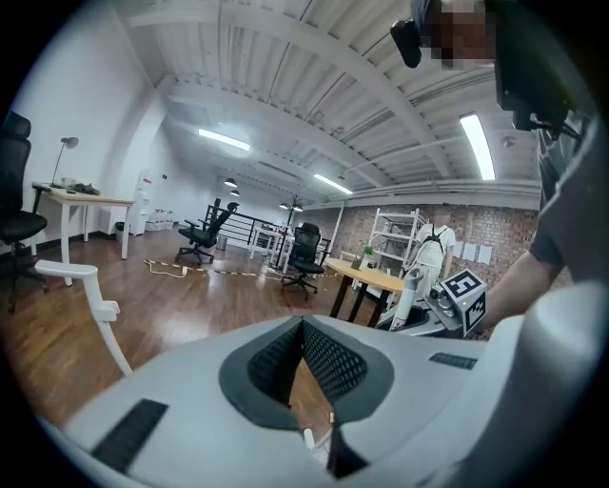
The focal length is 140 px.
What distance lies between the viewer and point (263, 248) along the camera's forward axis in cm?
507.0

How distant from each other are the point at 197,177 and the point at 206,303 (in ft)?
20.447

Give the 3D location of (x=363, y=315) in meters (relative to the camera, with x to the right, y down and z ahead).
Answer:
(1.042, 1.368, 2.305)

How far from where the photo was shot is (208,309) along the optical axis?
132.5cm

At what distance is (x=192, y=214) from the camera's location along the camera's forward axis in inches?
213.77

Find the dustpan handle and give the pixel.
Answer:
[91,288]

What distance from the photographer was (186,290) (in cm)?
144.5

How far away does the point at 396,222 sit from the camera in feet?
12.205

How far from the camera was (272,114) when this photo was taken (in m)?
2.348

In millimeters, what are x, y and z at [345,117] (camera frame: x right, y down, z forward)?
(773, -2369, 2238)

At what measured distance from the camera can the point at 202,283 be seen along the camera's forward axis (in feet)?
5.785

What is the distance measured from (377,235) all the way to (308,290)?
2.715 metres

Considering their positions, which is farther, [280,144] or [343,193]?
[343,193]

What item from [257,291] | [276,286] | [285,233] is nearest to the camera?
[257,291]

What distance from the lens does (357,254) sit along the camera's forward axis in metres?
5.011

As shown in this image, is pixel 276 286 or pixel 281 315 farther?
pixel 276 286

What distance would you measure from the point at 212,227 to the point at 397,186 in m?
4.434

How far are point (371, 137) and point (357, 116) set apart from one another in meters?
0.631
